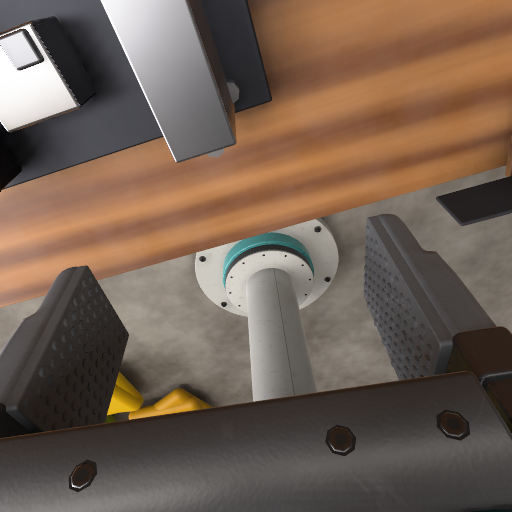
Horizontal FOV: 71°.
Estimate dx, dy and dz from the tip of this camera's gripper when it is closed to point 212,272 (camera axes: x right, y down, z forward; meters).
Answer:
(-0.155, 0.052, 1.203)

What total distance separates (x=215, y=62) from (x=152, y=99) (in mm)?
50

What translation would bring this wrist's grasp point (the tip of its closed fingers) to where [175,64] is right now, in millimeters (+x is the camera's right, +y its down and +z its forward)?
(-34, -109, 54)

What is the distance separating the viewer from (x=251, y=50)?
0.253 meters

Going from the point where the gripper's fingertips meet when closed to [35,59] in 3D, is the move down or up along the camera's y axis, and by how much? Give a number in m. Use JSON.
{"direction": "up", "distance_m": 0.124}

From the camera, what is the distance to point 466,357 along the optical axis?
0.234 feet

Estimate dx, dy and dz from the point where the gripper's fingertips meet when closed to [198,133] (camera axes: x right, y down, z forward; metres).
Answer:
(-0.026, -0.081, 0.077)

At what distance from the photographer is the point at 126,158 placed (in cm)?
31.4

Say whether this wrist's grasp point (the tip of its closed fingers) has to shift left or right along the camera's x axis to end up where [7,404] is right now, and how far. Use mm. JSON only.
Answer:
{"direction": "left", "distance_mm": 50}

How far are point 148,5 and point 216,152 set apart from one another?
9.9 centimetres

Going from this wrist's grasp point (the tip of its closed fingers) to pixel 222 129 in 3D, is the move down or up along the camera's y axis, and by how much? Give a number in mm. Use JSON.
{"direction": "up", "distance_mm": 83}

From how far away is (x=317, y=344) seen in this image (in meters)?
1.716

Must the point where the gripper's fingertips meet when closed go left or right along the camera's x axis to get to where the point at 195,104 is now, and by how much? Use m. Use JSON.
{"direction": "left", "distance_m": 0.026}

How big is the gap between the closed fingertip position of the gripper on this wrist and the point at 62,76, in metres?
0.188

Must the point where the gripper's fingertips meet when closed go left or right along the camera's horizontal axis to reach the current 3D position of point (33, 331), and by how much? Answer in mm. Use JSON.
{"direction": "left", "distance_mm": 54}

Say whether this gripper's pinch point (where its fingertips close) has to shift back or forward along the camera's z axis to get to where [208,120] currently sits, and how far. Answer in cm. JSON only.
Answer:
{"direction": "forward", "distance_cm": 7.3}

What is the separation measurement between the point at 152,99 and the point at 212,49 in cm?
5.7

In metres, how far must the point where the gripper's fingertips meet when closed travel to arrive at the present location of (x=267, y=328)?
0.907

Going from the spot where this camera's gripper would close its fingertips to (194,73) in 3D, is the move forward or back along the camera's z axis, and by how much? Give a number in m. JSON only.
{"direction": "forward", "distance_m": 0.057}

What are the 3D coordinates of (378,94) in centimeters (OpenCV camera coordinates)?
(10.1, -13.4, 29.5)
